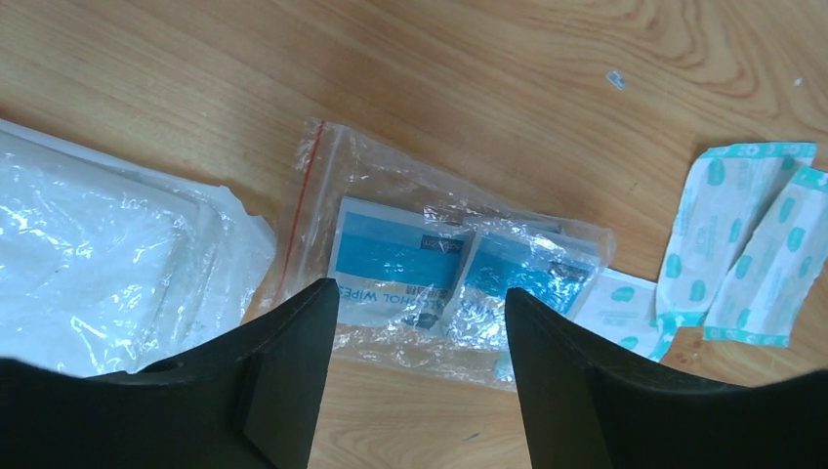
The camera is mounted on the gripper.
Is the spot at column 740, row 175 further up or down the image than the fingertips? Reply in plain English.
The spot at column 740, row 175 is further up in the image.
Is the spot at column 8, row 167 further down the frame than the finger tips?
No.
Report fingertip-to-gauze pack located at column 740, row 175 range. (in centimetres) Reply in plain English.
The separation between the fingertips and the gauze pack located at column 740, row 175 measures 14.3 centimeters.
